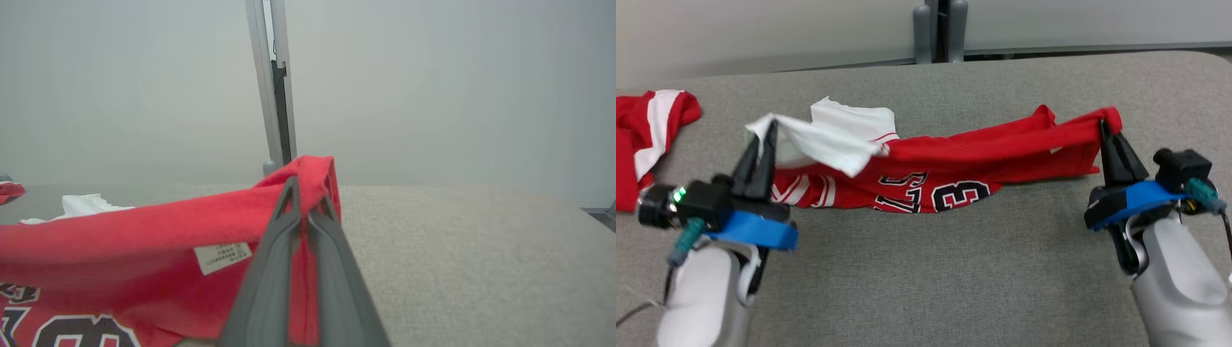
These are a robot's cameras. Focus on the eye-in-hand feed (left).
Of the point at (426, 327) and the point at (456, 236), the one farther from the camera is the point at (456, 236).
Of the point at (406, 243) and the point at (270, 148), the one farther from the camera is the point at (270, 148).
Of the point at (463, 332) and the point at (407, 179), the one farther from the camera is the point at (407, 179).
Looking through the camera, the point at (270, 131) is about 63.0 centimeters away.
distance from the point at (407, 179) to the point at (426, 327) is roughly 55.8 centimeters
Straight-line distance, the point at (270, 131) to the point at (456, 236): 50.8 centimeters.
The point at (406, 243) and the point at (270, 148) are 49.7 centimeters apart.
